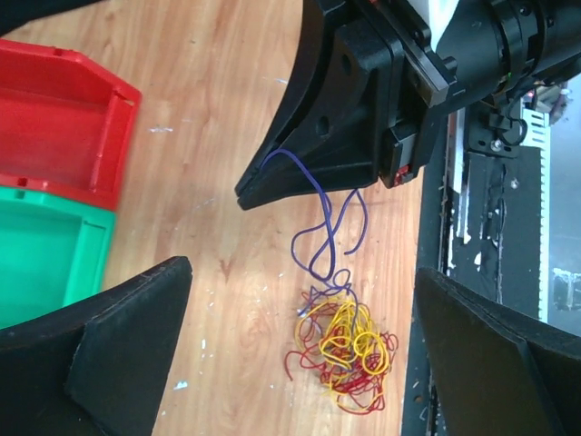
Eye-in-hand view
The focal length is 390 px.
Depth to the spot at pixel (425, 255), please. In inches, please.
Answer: 17.2 in
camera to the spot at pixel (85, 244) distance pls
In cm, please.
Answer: 33.7 cm
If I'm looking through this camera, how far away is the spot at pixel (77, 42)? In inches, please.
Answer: 16.2 in
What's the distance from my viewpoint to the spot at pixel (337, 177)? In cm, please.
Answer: 21.3 cm
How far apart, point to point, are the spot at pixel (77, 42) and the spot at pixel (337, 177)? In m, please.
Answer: 0.354 m
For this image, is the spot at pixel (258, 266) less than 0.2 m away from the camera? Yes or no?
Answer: No
